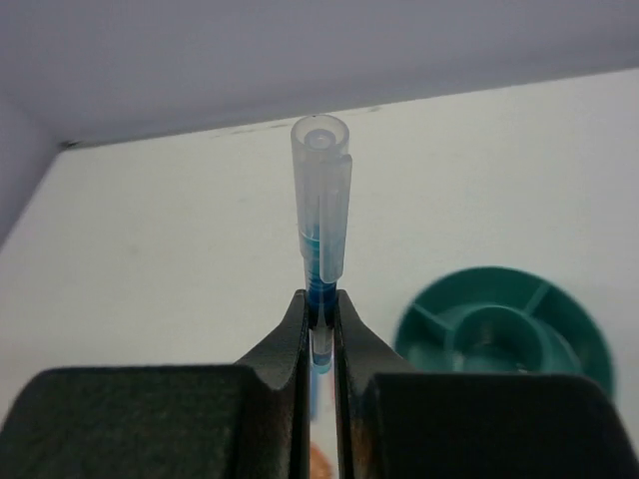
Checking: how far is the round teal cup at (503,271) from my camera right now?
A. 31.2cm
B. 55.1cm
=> A. 31.2cm
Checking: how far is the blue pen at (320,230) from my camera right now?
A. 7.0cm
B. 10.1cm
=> B. 10.1cm
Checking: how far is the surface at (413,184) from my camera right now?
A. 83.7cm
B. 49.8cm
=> B. 49.8cm
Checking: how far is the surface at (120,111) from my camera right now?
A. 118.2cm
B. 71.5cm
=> B. 71.5cm
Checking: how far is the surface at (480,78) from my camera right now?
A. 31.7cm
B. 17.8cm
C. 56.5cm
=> C. 56.5cm
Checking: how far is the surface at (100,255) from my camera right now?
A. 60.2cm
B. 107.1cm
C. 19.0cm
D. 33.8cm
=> A. 60.2cm
